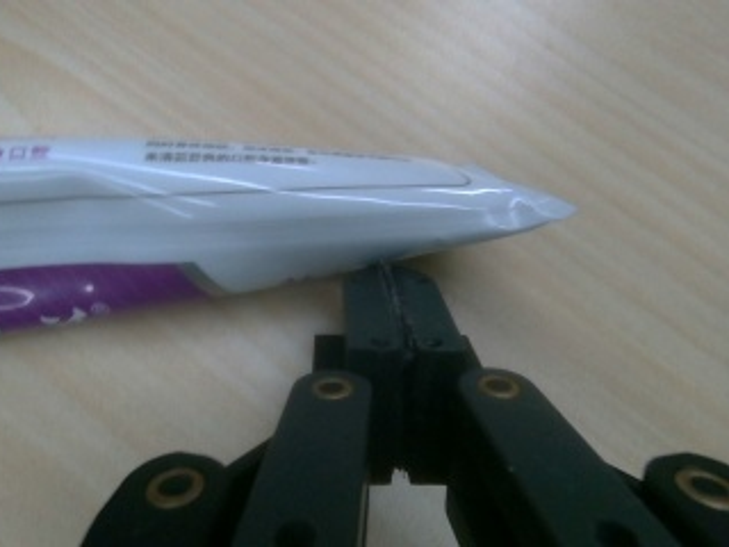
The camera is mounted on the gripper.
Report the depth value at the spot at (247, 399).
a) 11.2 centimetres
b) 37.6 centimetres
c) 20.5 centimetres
a)

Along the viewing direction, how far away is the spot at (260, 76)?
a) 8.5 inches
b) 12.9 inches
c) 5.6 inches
c)

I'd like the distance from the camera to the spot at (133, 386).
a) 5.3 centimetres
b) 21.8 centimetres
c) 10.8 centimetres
c)

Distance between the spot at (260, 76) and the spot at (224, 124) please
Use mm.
20 millimetres

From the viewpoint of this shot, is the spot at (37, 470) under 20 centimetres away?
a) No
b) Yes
b)

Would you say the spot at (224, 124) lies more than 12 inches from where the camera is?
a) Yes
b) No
b)

